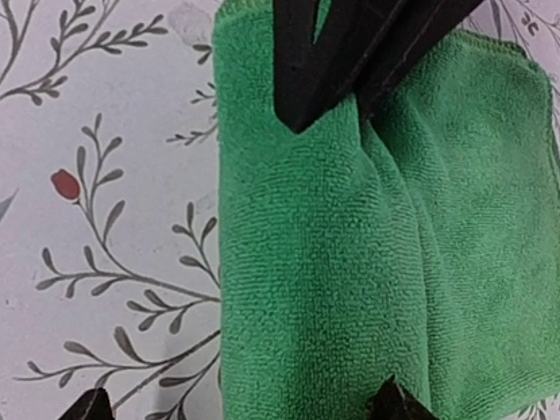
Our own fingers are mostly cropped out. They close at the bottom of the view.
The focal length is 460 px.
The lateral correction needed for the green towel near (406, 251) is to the right.
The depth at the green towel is 108 mm.
